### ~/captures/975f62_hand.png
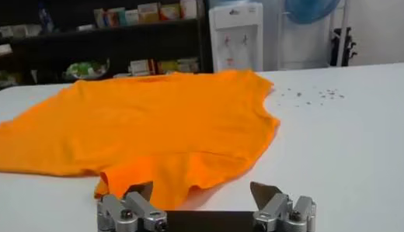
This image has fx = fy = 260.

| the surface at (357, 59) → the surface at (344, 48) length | 0.27 m |
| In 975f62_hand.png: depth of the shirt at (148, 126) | 0.44 m |
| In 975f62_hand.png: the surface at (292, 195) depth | 0.27 m |
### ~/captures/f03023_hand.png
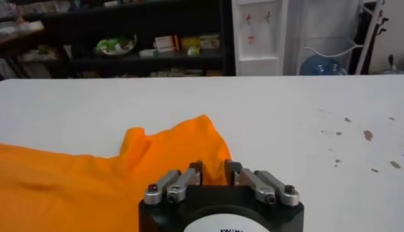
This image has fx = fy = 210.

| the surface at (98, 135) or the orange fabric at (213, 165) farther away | the surface at (98, 135) |
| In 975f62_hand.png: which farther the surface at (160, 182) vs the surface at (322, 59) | the surface at (322, 59) |
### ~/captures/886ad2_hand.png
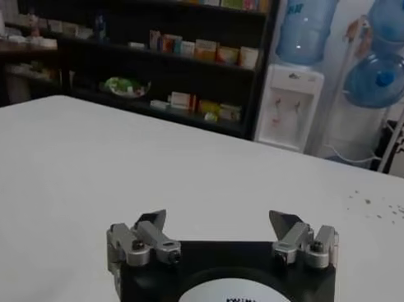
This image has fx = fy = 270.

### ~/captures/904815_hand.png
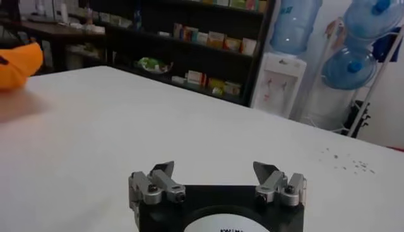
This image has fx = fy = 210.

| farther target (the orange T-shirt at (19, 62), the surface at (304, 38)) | the surface at (304, 38) |
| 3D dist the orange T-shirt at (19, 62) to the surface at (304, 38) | 1.53 m |
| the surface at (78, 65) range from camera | 2.62 m |
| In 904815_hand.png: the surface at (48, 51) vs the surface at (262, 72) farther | the surface at (48, 51) |
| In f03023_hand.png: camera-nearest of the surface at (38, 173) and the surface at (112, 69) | the surface at (38, 173) |
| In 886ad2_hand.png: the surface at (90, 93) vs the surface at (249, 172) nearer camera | the surface at (249, 172) |
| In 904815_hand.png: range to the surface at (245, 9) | 1.55 m |
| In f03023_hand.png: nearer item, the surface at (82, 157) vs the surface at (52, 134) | the surface at (82, 157) |
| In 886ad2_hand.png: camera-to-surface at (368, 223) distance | 0.42 m |
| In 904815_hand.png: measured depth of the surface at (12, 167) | 0.30 m |
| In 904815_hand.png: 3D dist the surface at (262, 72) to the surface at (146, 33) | 1.13 m |
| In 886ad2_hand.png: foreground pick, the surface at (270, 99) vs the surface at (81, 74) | the surface at (270, 99) |
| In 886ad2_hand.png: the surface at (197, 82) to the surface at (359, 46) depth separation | 0.63 m |
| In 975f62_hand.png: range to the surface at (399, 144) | 0.32 m |
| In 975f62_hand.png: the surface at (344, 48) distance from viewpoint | 1.64 m |
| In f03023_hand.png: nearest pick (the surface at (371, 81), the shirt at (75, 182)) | the shirt at (75, 182) |
